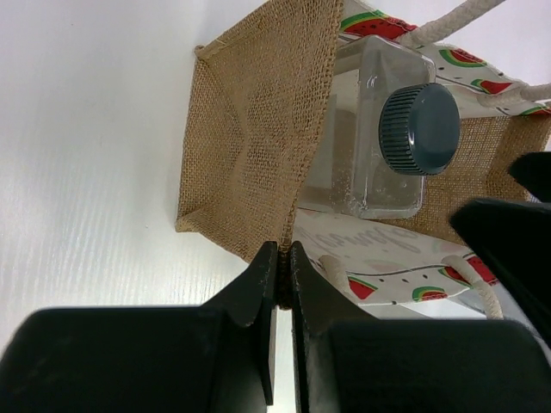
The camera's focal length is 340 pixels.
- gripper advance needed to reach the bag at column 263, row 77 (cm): 7.9
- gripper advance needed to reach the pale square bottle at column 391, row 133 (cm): 2.5
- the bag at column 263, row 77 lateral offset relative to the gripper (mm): left 10
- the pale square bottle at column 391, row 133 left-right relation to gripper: right
